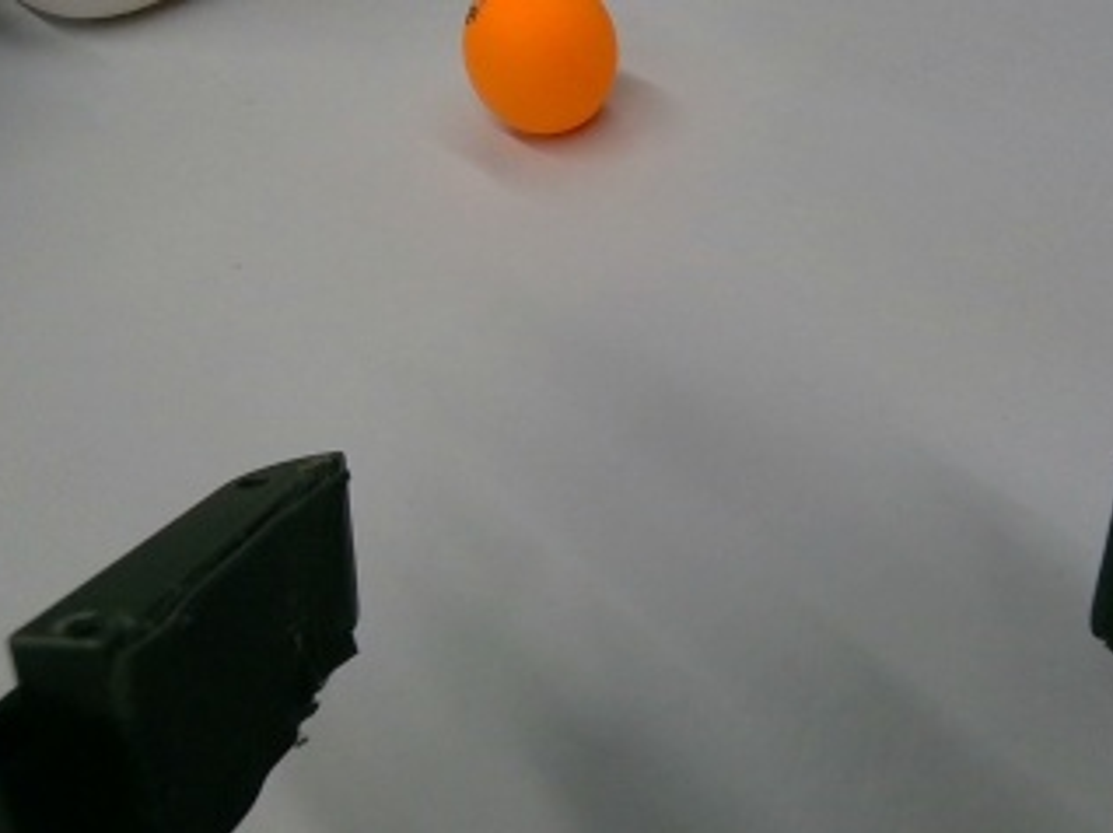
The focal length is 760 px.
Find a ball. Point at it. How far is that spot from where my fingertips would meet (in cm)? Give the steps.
Where the fingertips would meet: pixel (706, 464), depth ~ 11.2 cm
Ball: pixel (540, 64), depth ~ 18.6 cm
Ahead = object depth - fingertip depth = 18.6 - 11.2 = 7.4 cm
Right of the fingertips ~ -3.5 cm
Down from the fingertips ~ -9.3 cm
Distance = sqrt(ahead**2 + right**2 + down**2) = sqrt(7.4**2 + (-3.5)**2 + (-9.3)**2) = 12.4 cm
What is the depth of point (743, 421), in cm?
15.3
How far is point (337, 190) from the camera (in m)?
0.203
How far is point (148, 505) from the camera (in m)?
0.150
